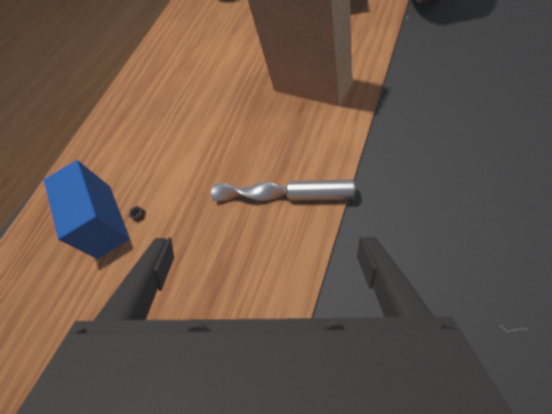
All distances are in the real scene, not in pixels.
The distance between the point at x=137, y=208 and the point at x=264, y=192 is 9.4cm.
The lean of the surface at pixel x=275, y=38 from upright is 0°.
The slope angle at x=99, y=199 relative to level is 90°.
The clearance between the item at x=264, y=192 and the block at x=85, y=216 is 6.4cm.
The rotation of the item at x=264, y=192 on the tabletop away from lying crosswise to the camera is 6°.
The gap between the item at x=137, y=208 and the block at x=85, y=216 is 0.6cm.
